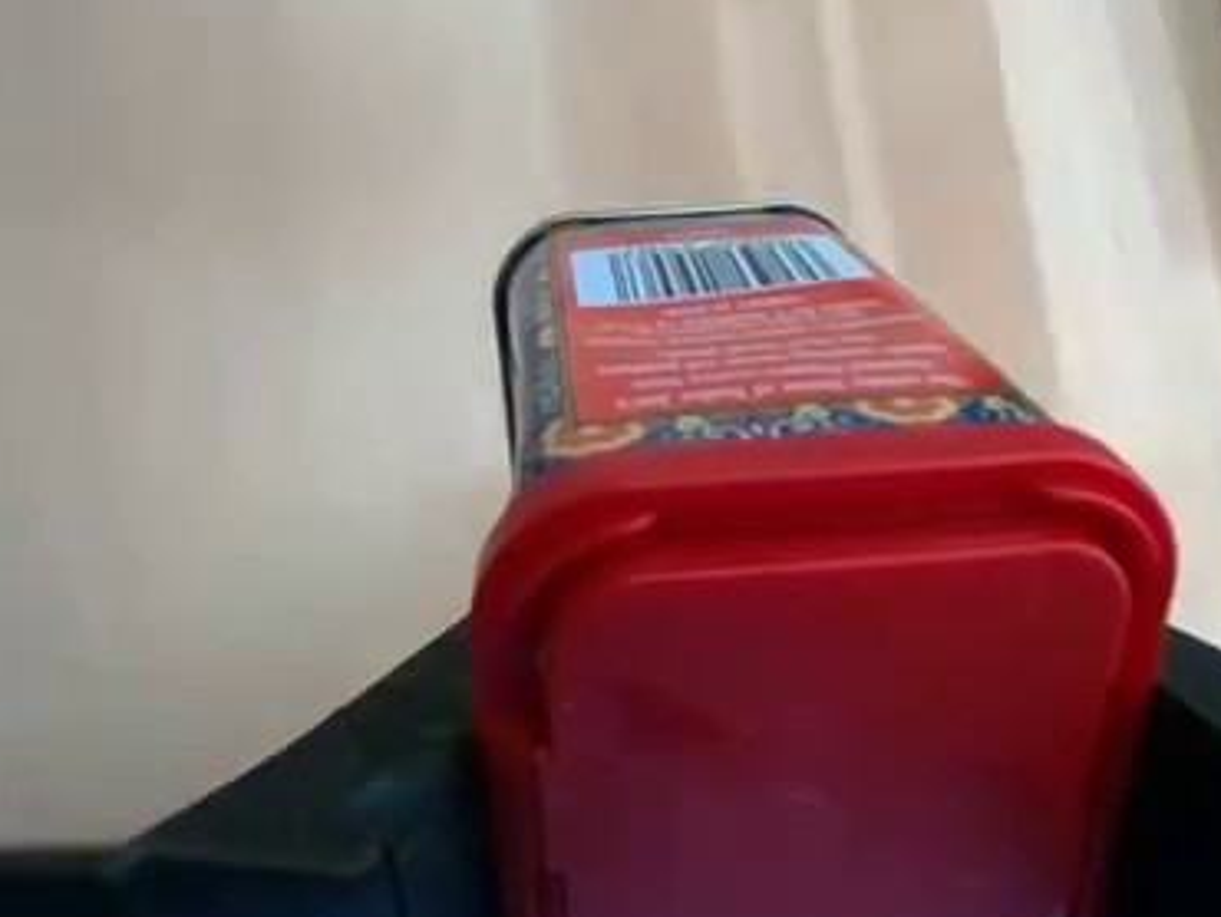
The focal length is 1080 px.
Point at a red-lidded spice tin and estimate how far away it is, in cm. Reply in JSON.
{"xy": [826, 578], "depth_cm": 6.9}
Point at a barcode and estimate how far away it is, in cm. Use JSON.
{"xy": [628, 275], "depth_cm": 11.5}
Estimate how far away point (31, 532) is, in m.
0.234
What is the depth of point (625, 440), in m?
0.076
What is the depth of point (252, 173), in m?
0.261
